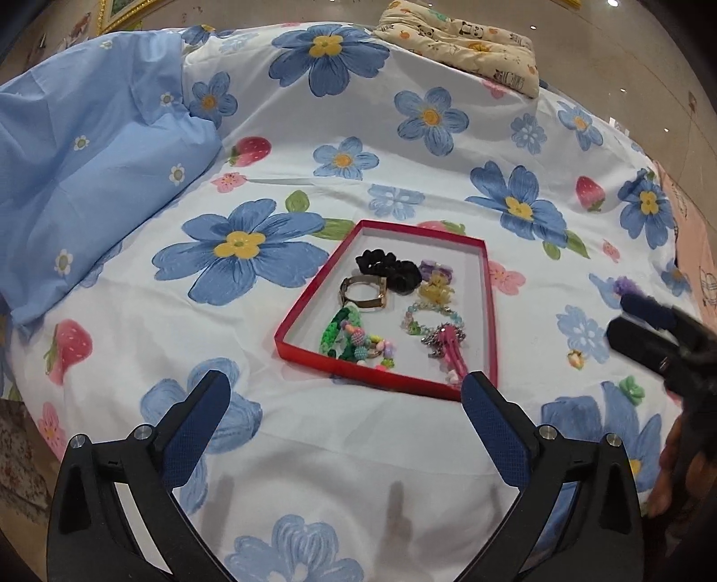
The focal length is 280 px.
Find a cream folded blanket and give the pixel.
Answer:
(466, 40)

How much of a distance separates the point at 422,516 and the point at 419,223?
45.8 cm

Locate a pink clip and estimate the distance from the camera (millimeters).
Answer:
(453, 353), 251 millimeters

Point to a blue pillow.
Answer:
(85, 178)

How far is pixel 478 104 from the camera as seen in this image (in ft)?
1.594

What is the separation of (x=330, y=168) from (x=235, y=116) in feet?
1.019

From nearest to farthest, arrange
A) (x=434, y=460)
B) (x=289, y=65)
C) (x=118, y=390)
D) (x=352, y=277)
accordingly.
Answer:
(x=434, y=460) → (x=118, y=390) → (x=352, y=277) → (x=289, y=65)

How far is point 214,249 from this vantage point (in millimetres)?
397

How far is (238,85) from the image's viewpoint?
51.3cm

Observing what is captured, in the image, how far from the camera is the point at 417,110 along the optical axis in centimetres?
50.6

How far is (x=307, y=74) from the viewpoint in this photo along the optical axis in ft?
1.583

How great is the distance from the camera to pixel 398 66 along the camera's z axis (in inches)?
17.92

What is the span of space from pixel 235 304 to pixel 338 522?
25.3 cm

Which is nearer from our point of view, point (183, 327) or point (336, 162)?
point (183, 327)

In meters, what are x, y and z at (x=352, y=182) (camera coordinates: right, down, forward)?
(0.013, -0.228, 0.533)

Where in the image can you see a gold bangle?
(364, 291)

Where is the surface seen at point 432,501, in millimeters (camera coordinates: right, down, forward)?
(58, 138, 140)

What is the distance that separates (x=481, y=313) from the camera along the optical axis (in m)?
0.314

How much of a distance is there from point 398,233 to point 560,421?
14.49 inches

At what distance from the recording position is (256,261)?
1.261 feet

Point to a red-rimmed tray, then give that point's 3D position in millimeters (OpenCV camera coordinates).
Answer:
[491,313], at (163, 21, 278)

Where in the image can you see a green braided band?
(336, 330)

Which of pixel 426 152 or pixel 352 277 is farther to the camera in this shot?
pixel 426 152
